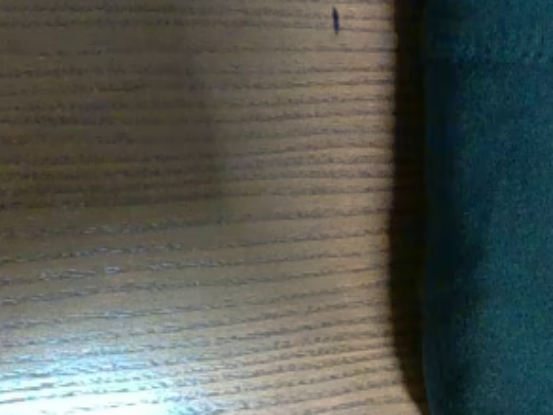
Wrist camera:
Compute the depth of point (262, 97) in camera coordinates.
Point (262, 97) appears at a camera distance of 5.8 inches.
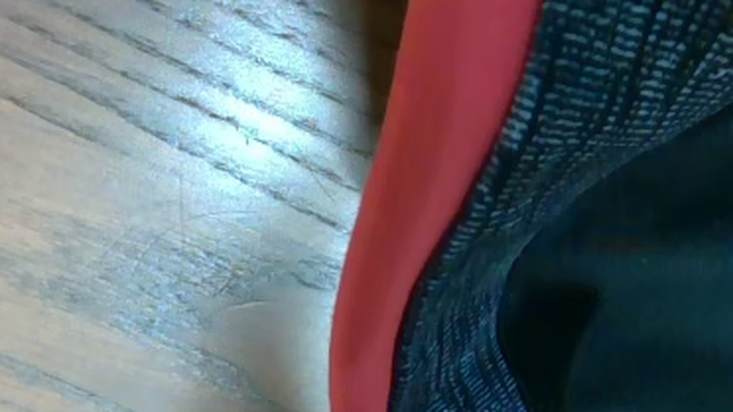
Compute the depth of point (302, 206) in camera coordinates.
Point (302, 206) appears at a camera distance of 5.1 inches.
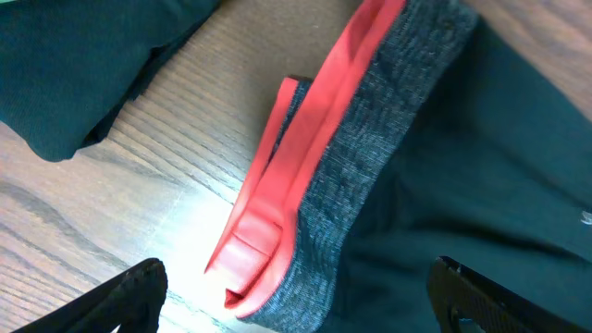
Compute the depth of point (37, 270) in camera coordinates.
Point (37, 270) appears at a camera distance of 7.7 inches.
